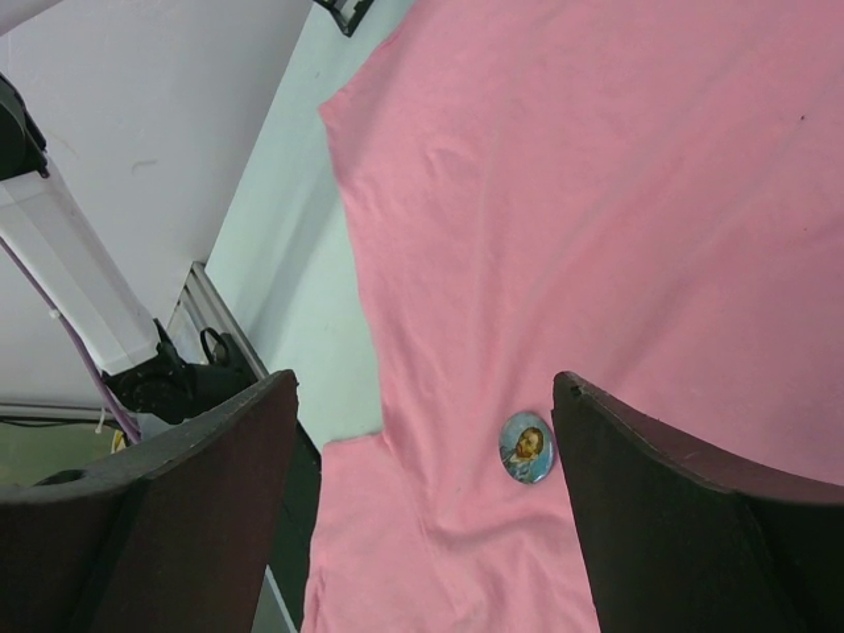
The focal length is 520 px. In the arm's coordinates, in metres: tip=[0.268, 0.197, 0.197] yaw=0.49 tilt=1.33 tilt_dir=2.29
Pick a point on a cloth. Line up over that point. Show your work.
Cloth: at (594, 187)
Where the gripper would land: (658, 433)
Error right in the image ≈ -0.015 m
Error up in the image ≈ 0.154 m
Image right, in the arm's axes = (cos(yaw), sin(yaw)) = (cos(0.49), sin(0.49)) = (0.882, 0.471)
Image up, in the arm's axes = (-sin(yaw), cos(yaw)) = (-0.471, 0.882)
Move = error right × image right + error up × image up = -0.015 × (0.882, 0.471) + 0.154 × (-0.471, 0.882) = (-0.086, 0.129) m
New position = tip + move = (0.268, 0.197) + (-0.086, 0.129) = (0.182, 0.326) m
Distance to move = √((-0.086)² + 0.129²) = 0.155 m
Lined up before moving (within 0.02 m)? 0.155 ≥ 0.02, so no
